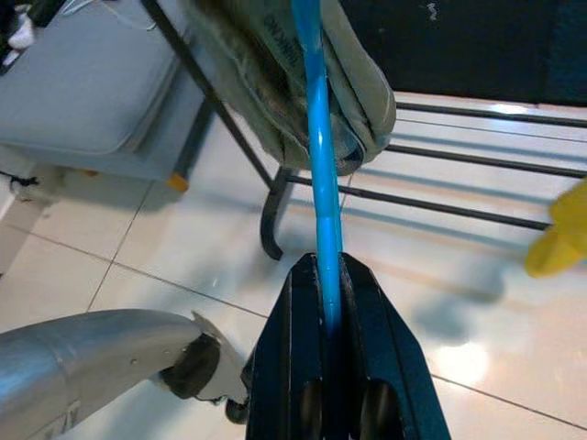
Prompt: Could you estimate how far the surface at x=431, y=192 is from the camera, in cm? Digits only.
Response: 81.5

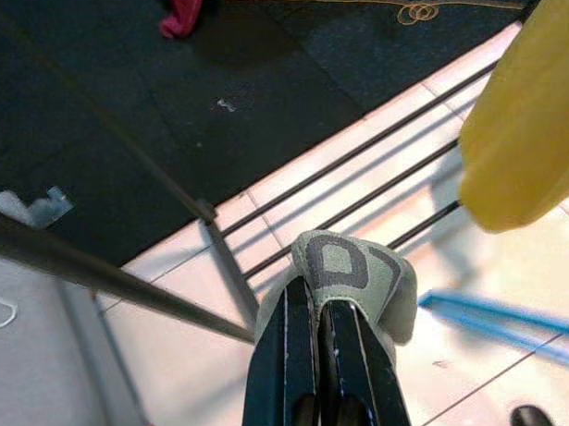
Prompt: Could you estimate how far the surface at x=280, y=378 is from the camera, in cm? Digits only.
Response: 7.1

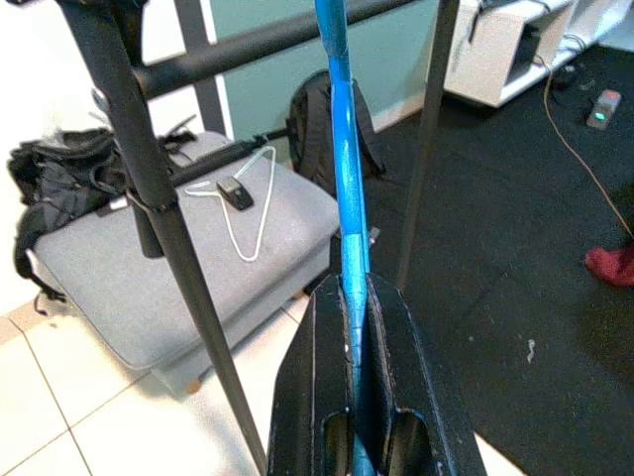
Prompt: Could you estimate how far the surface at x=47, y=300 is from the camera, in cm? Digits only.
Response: 104.6

